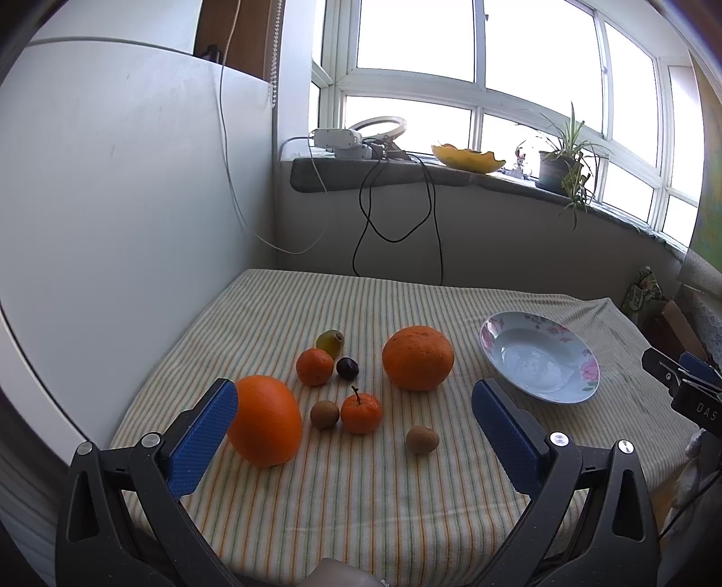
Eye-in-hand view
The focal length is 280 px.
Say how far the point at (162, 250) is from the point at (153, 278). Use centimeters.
The distance is about 3.8 cm.
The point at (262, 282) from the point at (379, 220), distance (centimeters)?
The distance is about 31.5 cm.
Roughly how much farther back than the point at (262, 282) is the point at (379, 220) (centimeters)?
16.8 cm.
